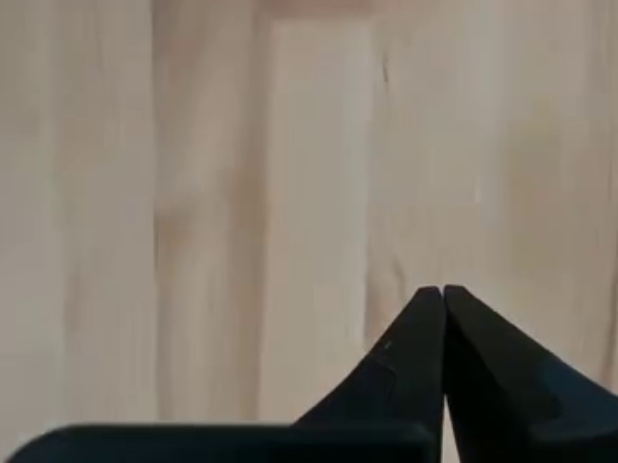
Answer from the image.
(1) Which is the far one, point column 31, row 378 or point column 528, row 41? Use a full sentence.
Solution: Of the two, point column 31, row 378 and point column 528, row 41, the farther is point column 31, row 378.
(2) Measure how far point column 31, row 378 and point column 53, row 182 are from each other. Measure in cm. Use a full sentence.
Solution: Point column 53, row 182 lies at a distance from point column 31, row 378 of about 9.2 cm.
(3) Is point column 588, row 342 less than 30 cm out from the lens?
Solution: Yes.
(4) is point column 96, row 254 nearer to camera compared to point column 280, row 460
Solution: No.
